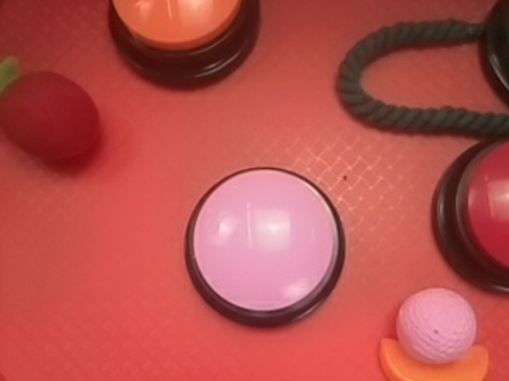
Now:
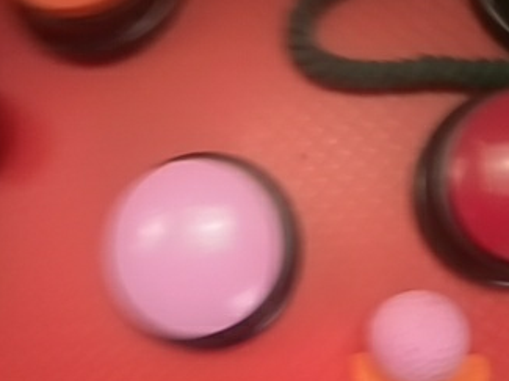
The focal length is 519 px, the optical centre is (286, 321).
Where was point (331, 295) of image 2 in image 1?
[362, 291]
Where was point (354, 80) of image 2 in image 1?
[390, 121]
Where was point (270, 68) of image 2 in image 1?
[322, 106]
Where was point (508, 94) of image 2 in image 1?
out of view
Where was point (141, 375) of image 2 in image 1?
[200, 348]
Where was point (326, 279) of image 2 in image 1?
[359, 278]
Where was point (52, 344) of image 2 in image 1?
[124, 317]
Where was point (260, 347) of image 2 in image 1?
[302, 330]
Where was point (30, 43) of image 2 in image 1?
[123, 66]
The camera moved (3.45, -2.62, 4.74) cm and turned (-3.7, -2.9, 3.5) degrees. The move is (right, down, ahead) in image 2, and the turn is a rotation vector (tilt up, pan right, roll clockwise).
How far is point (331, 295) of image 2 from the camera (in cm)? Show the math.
In image 1: (362, 291)
Lens distortion: small
Corrected for the turn = (362, 291) rotated by (3.7, 2.9, -3.5) degrees = (387, 251)
Parallax in x = 387 - 331 = 56 px
Pixels from centre = 387 - 286 = 101 px
Depth = (focal length * move right - pixels from centre * move ahead) / parallax = (519 * 3.45 - 101 * 4.74) / 56 = (1790.55 - 478.74) / 56 = 1311.81 / 56 = 23.4 cm
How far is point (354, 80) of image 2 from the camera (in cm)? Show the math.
In image 1: (390, 121)
Lens distortion: small
Corrected for the turn = (390, 121) rotated by (3.7, 2.9, -3.5) degrees = (407, 72)
Parallax in x = 407 - 354 = 53 px
Pixels from centre = 407 - 286 = 121 px
Depth = (focal length * move right - pixels from centre * move ahead) / parallax = (519 * 3.45 - 121 * 4.74) / 53 = (1790.55 - 573.54) / 53 = 1217.01 / 53 = 23.0 cm
